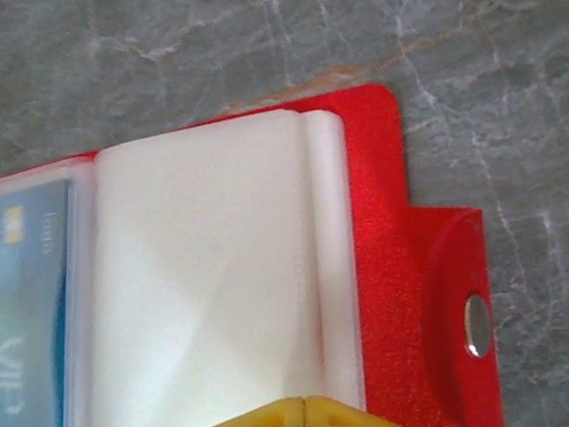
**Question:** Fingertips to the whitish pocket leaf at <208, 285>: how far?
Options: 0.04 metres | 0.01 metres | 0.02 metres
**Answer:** 0.04 metres

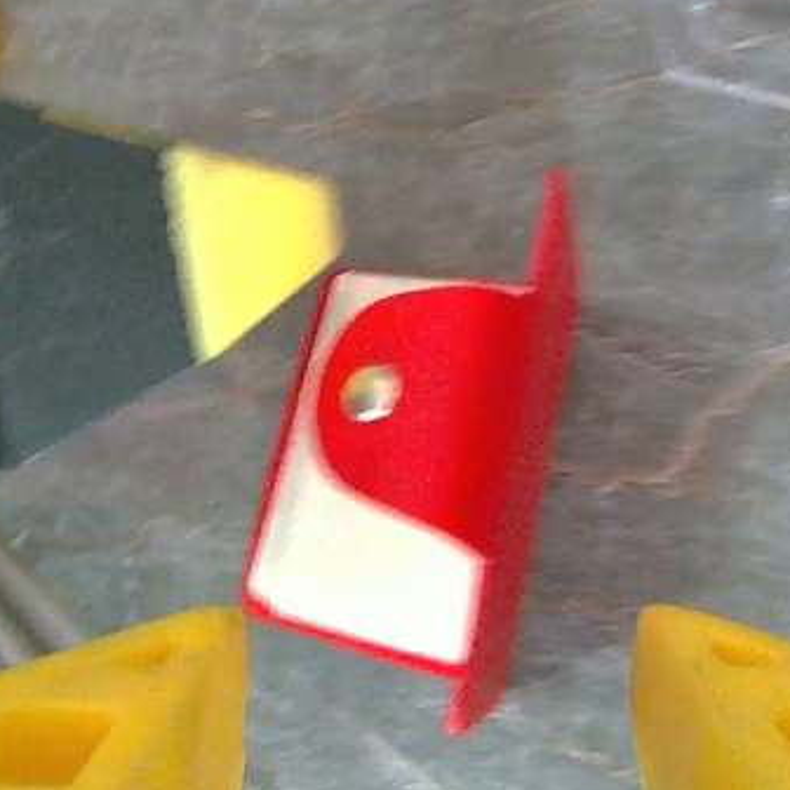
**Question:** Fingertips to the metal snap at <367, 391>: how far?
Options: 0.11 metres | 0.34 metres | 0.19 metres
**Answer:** 0.11 metres

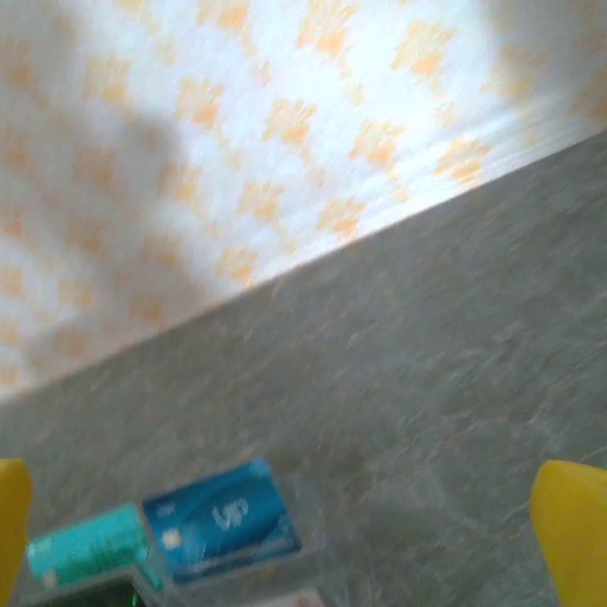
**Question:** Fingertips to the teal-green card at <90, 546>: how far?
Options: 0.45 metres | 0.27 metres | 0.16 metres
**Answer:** 0.27 metres

